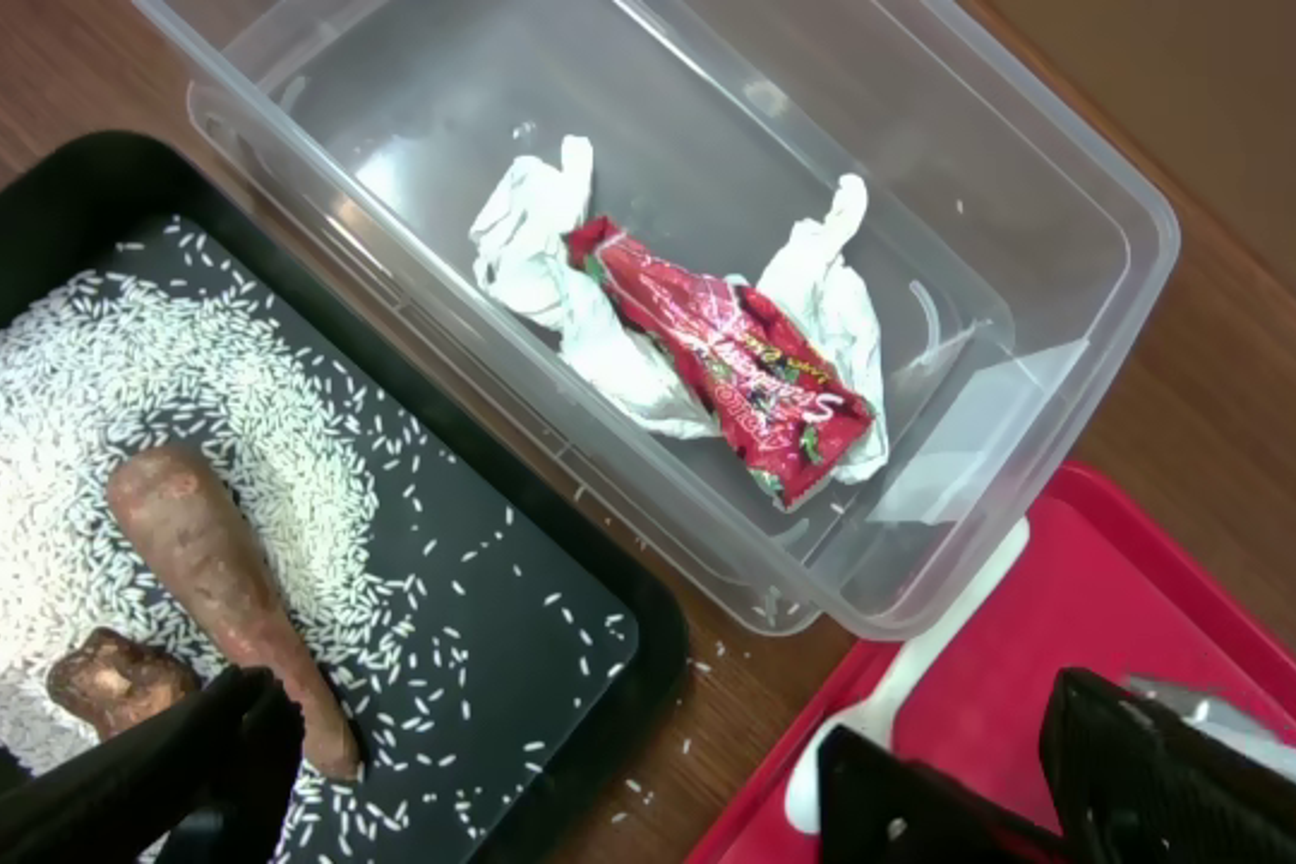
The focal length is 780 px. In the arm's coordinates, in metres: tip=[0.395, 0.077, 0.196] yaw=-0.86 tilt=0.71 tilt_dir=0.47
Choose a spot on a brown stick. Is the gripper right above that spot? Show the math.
Brown stick: pixel (217, 565)
Going straight down, the gripper lands at: (555, 650)
Offset right in the picture ≈ -0.111 m
Offset up in the picture ≈ 0.027 m
Picture right, in the arm's axes = (cos(yaw), sin(yaw)) = (cos(-0.86), sin(-0.86)) = (0.652, -0.758)
Picture up, in the arm's axes = (-sin(yaw), cos(yaw)) = (0.758, 0.652)
Move = offset right × picture right + offset up × picture up = -0.111 × (0.652, -0.758) + 0.027 × (0.758, 0.652) = (-0.052, 0.102) m
Goal = tip + move = (0.395, 0.077) + (-0.052, 0.102) = (0.343, 0.179) m
Length of the move = √((-0.052)² + 0.102²) = 0.114 m
Lined up (within 0.02 m)? 0.114 ≥ 0.02, so no
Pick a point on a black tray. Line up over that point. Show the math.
Black tray: pixel (625, 649)
Going straight down, the gripper lands at: (555, 650)
Offset right in the picture ≈ 0.026 m
Offset up in the picture ≈ 0.000 m
Picture right, in the arm's axes = (cos(yaw), sin(yaw)) = (cos(-0.86), sin(-0.86)) = (0.652, -0.758)
Picture up, in the arm's axes = (-sin(yaw), cos(yaw)) = (0.758, 0.652)
Move = offset right × picture right + offset up × picture up = 0.026 × (0.652, -0.758) + 0.000 × (0.758, 0.652) = (0.017, -0.020) m
Goal = tip + move = (0.395, 0.077) + (0.017, -0.020) = (0.412, 0.057) m
Length of the move = √(0.017² + (-0.020)²) = 0.026 m
Lined up before moving (within 0.02 m)? 0.026 ≥ 0.02, so no
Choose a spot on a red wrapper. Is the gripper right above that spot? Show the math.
Red wrapper: pixel (730, 361)
Going straight down, the gripper lands at: (555, 650)
Offset right in the picture ≈ 0.061 m
Offset up in the picture ≈ 0.107 m
Picture right, in the arm's axes = (cos(yaw), sin(yaw)) = (cos(-0.86), sin(-0.86)) = (0.652, -0.758)
Picture up, in the arm's axes = (-sin(yaw), cos(yaw)) = (0.758, 0.652)
Move = offset right × picture right + offset up × picture up = 0.061 × (0.652, -0.758) + 0.107 × (0.758, 0.652) = (0.121, 0.024) m
Goal = tip + move = (0.395, 0.077) + (0.121, 0.024) = (0.516, 0.101) m
Length of the move = √(0.121² + 0.024²) = 0.123 m
Lined up (within 0.02 m)? 0.123 ≥ 0.02, so no
